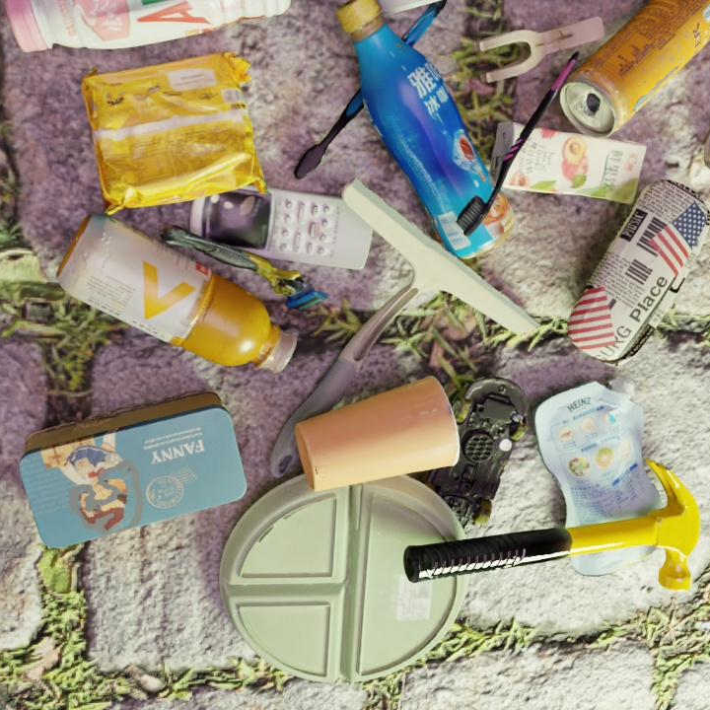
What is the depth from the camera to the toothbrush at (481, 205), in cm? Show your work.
Edge pixels: (579, 54), (459, 226)
Actual size across the view ≈ 16.6 cm
Apparent size = √((579 - 459)² + (226 - 54)²) = 210 px
Focal length ≈ 900 px
Distance from the camera = focal length · actual size / apparent size = 900 · 16.6 / 210 = 71.1 cm
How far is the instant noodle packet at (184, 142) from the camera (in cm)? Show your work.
Edge pixels: (93, 143), (251, 122)
Actual size across the view ≈ 12.0 cm
Apparent size = √((251 - 93)² + (143 - 122)²) = 159 px
Distance from the camera = focal length · actual size / apparent size = 900 · 12.0 / 159 = 67.9 cm
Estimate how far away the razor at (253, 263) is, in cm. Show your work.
Edge pixels: (170, 226), (317, 303)
Actual size across the view ≈ 13.3 cm
Apparent size = √((317 - 170)² + (303 - 226)²) = 166 px
Distance from the camera = focal length · actual size / apparent size = 900 · 13.3 / 166 = 72.1 cm
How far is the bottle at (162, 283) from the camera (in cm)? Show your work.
Edge pixels: (70, 247), (291, 358)
Actual size across the view ≈ 19.5 cm
Apparent size = √((291 - 70)² + (358 - 247)²) = 247 px
Distance from the camera = focal length · actual size / apparent size = 900 · 19.5 / 247 = 71.1 cm
